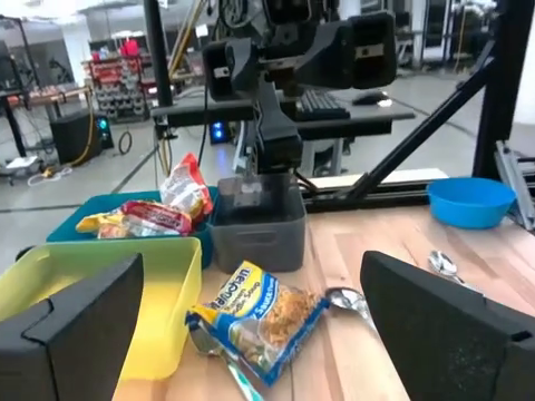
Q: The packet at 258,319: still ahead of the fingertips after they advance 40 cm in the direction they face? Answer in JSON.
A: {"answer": false}
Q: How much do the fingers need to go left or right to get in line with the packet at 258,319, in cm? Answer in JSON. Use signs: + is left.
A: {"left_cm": -2.7}
